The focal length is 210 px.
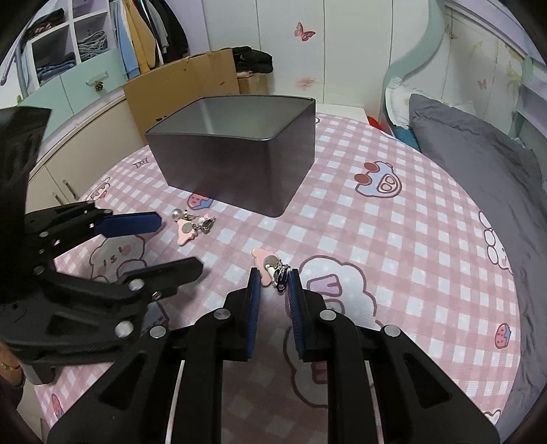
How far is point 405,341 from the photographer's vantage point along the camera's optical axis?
5.8 centimetres

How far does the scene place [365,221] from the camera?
0.156 meters

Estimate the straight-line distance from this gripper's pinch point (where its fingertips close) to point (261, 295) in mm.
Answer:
13

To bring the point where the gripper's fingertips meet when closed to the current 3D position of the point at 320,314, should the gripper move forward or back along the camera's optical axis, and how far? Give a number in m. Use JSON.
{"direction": "back", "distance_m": 0.051}

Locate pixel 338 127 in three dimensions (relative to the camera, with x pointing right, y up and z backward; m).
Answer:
(0.089, 0.128, -0.255)

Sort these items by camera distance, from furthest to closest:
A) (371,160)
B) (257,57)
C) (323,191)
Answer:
1. (257,57)
2. (371,160)
3. (323,191)

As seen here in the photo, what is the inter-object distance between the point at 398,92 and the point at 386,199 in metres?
1.194

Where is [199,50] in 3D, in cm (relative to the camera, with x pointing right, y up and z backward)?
(-47.6, 112.1, -97.3)

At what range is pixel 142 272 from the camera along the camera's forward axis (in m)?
0.092

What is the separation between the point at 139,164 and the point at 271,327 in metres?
0.284

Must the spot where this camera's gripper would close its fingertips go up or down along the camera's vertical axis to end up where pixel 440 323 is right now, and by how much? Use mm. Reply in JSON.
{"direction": "down", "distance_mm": 30}

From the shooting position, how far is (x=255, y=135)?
0.402ft

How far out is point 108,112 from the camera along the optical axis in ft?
2.098

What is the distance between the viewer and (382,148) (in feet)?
0.737

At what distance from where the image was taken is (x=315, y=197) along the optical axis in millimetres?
177

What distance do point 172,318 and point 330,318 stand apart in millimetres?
102

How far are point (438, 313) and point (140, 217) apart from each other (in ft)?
0.762

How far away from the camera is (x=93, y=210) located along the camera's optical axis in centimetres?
12.1

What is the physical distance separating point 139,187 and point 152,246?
4.16 inches

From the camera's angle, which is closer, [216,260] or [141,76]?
[216,260]

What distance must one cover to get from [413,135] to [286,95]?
837mm

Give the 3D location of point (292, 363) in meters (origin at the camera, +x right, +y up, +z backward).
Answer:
(0.011, -0.077, -0.097)

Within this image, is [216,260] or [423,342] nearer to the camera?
[423,342]

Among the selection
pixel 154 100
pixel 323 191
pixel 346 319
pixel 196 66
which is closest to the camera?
pixel 346 319

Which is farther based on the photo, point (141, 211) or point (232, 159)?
point (141, 211)

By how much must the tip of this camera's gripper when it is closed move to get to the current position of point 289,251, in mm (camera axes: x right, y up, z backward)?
(11, 17, -16)

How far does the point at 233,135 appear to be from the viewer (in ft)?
0.409
